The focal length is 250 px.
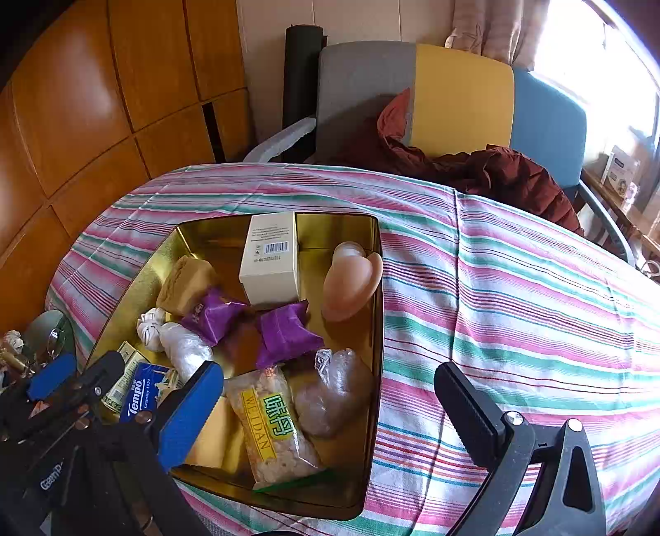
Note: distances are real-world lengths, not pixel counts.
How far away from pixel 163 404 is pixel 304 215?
0.807ft

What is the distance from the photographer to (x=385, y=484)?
141 millimetres

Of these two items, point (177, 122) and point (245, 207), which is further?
point (177, 122)

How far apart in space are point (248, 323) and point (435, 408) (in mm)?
193

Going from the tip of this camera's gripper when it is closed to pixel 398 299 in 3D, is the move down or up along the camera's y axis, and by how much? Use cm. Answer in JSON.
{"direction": "up", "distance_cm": 2.4}

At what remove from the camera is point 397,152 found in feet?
1.954

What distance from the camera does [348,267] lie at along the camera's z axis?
21.8 centimetres

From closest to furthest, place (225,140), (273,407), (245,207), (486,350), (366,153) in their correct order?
(273,407), (486,350), (245,207), (366,153), (225,140)

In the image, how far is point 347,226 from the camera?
28.0cm

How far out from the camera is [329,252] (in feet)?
0.999

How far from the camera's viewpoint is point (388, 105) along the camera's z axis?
63.9cm

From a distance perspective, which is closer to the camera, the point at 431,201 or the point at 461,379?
the point at 461,379

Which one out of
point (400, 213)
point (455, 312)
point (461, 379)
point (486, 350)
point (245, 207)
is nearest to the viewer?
point (461, 379)

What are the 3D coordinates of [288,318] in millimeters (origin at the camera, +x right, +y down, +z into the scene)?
(-32, 26, 204)

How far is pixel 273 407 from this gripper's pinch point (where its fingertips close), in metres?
0.075

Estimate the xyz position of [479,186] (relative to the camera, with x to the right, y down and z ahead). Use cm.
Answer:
(38.4, -25.6, 52.2)

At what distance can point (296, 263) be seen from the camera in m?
0.238

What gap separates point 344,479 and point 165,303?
0.247m

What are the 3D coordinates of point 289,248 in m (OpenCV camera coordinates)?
(-0.036, -0.036, 0.230)

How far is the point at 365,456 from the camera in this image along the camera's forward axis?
6.12 inches

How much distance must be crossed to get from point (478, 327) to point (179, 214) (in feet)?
1.705

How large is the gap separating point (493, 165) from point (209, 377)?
677 millimetres

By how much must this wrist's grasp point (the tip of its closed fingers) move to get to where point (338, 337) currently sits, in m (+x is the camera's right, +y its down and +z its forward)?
(0.008, 0.009, 0.102)

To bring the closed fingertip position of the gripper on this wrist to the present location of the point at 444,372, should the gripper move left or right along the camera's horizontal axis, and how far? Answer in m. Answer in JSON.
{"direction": "right", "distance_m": 0.048}

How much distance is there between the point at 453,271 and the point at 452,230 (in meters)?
0.091

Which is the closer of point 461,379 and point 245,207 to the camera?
point 461,379

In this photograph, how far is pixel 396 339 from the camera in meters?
0.223
